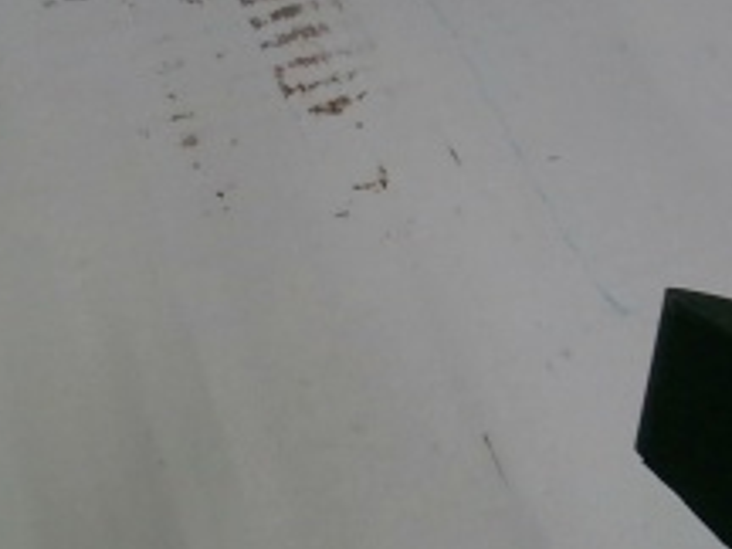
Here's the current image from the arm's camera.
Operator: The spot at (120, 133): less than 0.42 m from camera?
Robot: yes
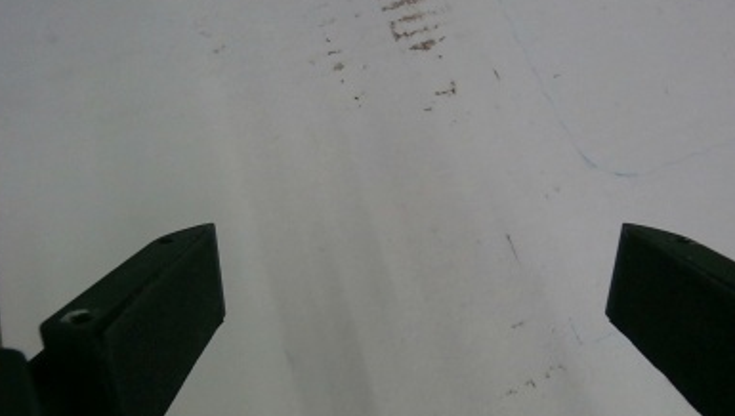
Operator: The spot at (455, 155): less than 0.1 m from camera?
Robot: no
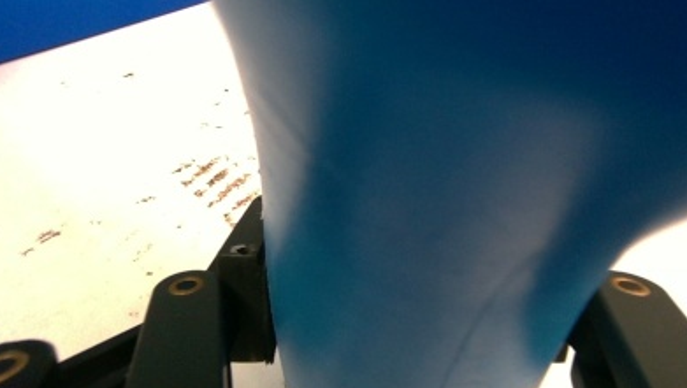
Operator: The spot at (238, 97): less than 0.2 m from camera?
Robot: no
